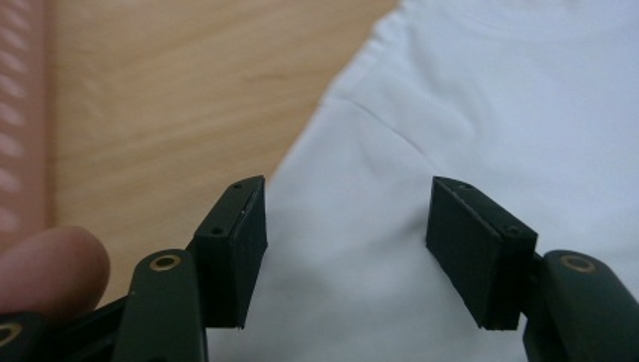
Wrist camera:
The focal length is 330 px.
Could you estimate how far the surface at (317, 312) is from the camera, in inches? I'd estimate 4.1 in.
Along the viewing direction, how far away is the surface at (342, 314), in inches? Around 4.1 in.
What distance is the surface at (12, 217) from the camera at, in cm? Depth: 11.2 cm.
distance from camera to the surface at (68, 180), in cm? The depth is 13.5 cm.
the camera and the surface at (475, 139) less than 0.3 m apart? yes
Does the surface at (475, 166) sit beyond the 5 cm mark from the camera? yes
